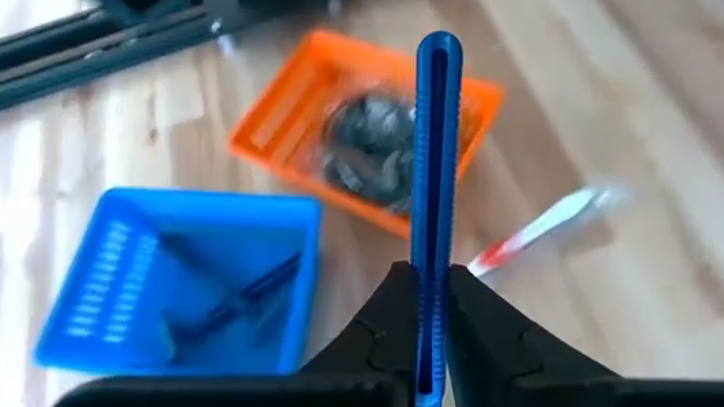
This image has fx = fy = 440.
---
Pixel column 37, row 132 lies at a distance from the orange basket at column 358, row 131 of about 27.4 cm.
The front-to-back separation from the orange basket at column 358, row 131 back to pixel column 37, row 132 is 9.4 cm.
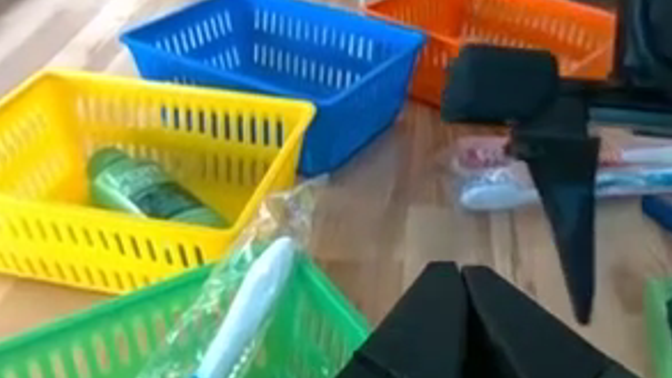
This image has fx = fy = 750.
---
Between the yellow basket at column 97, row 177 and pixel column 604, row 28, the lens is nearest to the yellow basket at column 97, row 177.
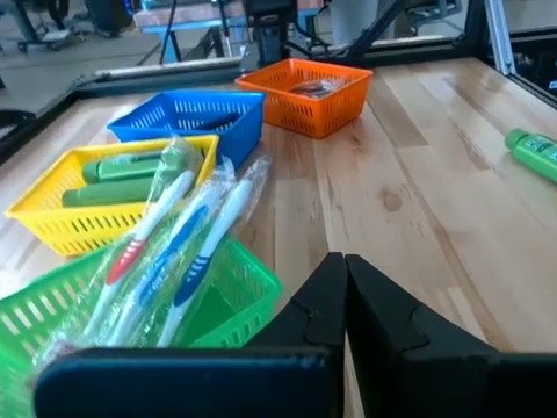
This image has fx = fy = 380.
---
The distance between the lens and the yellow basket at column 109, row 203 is 32.1 cm.
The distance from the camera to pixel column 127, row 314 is 20.2 cm.
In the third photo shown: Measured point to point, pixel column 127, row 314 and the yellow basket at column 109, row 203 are 14.6 cm apart.
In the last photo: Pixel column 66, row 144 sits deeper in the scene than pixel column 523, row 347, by 32.8 cm.
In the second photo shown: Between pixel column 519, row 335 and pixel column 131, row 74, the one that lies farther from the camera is pixel column 131, row 74.
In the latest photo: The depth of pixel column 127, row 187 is 32.3 cm.
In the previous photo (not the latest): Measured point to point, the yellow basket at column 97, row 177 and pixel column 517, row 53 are 21.8 cm apart.
